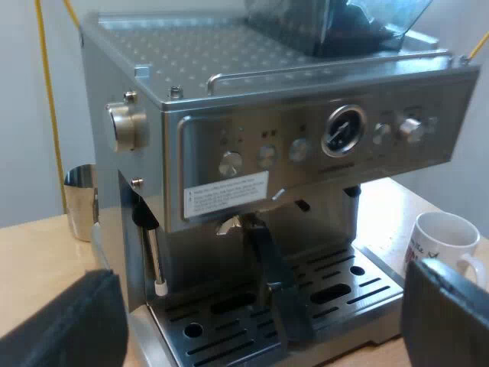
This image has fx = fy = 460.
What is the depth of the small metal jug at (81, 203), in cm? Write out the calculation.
Real size ~ 11.0 cm
Endpoints: (78, 166), (85, 242)
Apparent size = sqrt((85 - 78)**2 + (242 - 166)**2) = 76 px
Distance = focal length * real size / apparent size = 460 * 11.0 / 76 = 66.6 cm
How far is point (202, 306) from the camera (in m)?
0.503
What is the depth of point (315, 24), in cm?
38.4
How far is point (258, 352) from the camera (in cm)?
45.7
